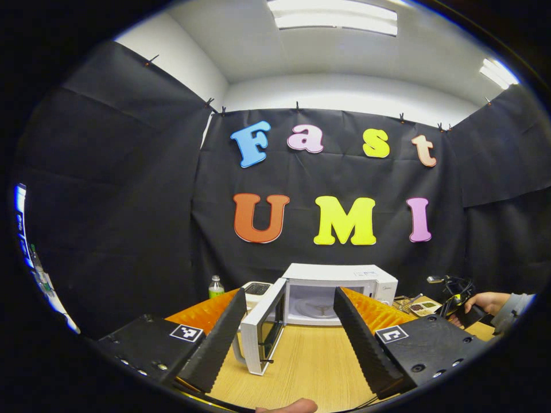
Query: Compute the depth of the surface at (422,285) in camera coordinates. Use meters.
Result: 0.703 meters
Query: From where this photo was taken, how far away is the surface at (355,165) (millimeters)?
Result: 967 millimeters
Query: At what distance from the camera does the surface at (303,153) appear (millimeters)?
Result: 1028 millimeters
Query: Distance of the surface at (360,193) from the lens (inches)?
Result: 36.6 inches
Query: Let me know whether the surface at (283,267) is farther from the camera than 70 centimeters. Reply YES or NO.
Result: YES
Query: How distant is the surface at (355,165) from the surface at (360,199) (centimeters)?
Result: 23.7 centimeters
